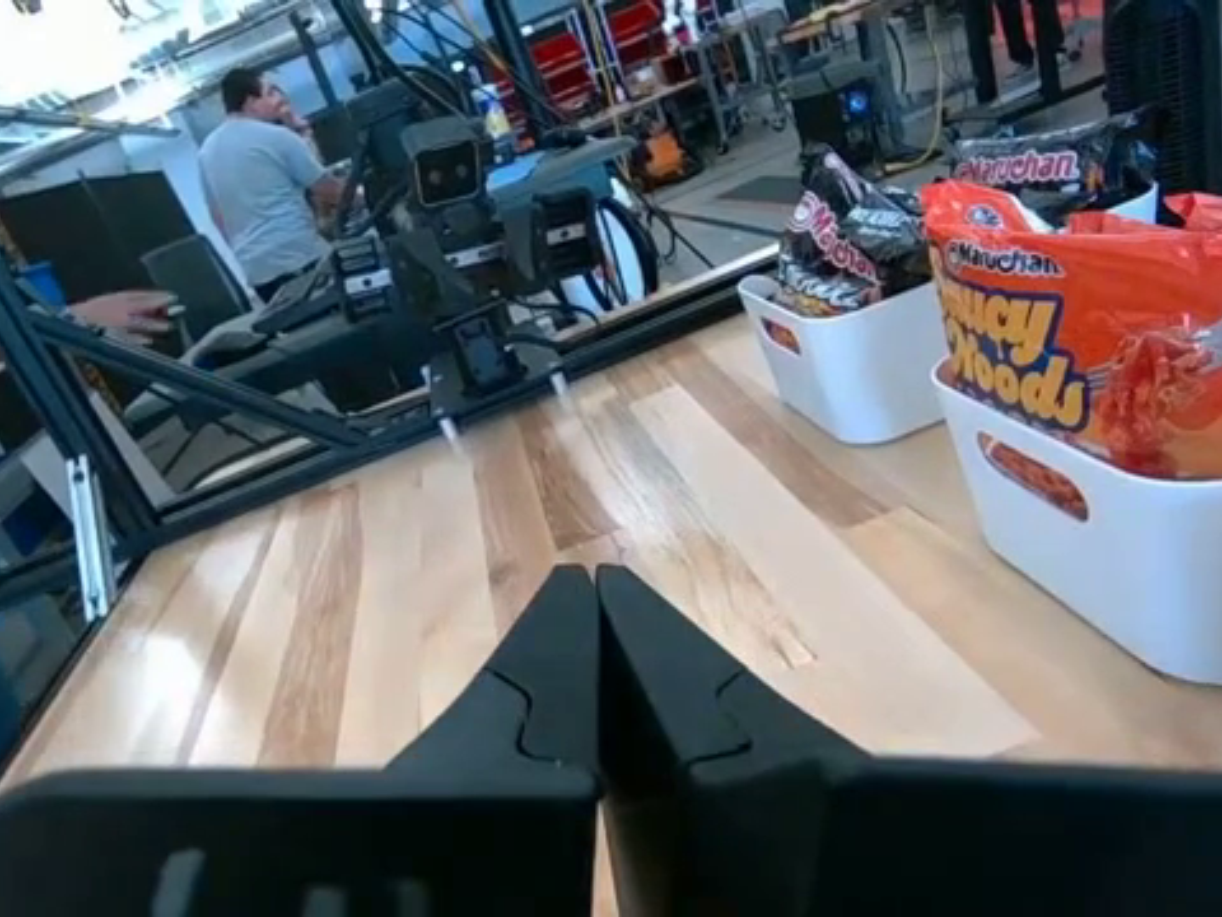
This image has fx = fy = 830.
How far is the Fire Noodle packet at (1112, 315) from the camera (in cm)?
24.4
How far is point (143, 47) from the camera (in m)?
3.564
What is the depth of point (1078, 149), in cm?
45.0
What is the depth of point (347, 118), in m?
0.567
